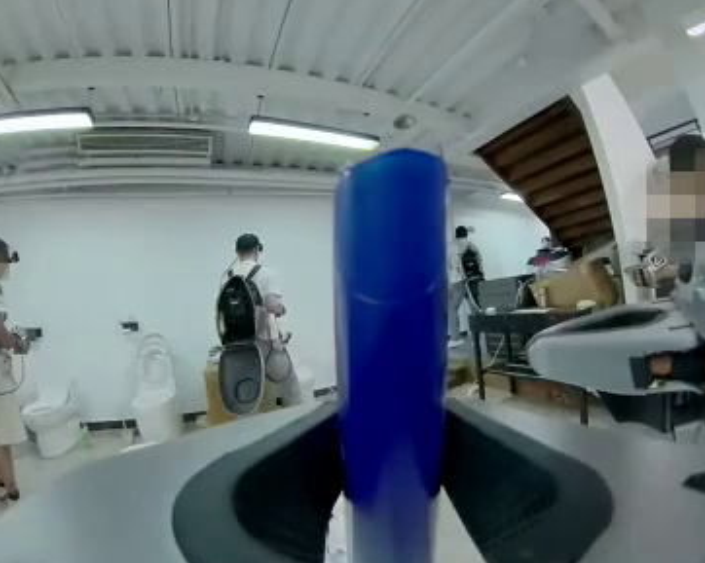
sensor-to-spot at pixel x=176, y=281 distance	2.94 meters
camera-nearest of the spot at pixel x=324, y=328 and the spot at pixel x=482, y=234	the spot at pixel x=324, y=328
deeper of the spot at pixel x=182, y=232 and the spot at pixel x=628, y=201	the spot at pixel x=182, y=232
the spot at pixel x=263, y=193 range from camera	3.40 meters
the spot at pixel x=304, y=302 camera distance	3.49 meters
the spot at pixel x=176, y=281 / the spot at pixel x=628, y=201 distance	4.34 meters
